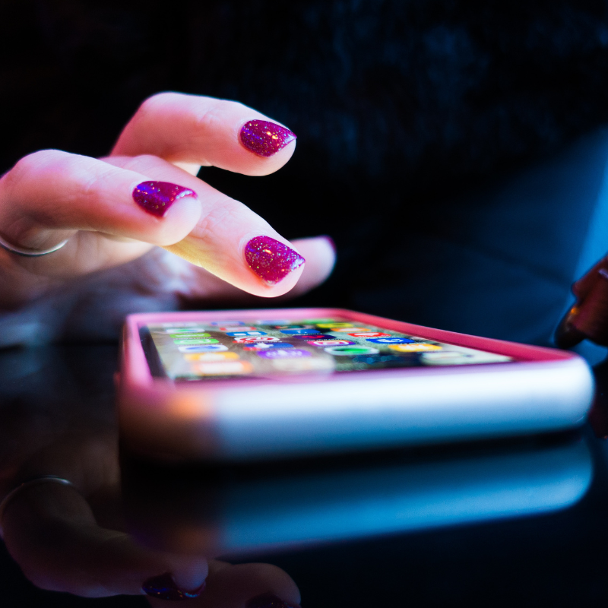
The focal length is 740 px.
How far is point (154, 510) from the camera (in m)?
0.098
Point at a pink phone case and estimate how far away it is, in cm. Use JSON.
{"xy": [346, 400], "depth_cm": 10.4}
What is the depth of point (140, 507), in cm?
9.8
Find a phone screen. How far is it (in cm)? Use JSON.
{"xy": [292, 348], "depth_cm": 13.7}
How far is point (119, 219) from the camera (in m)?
0.134
